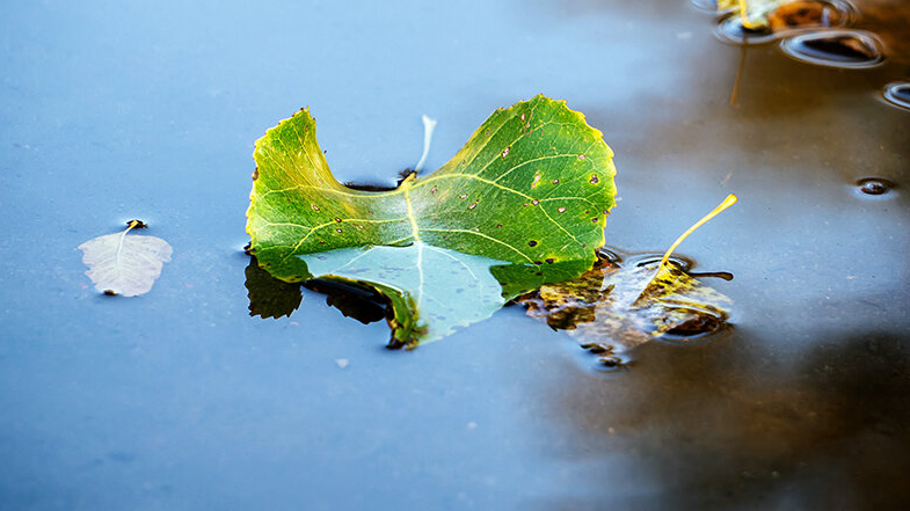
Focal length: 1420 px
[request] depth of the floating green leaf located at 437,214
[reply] approx. 30.7 cm
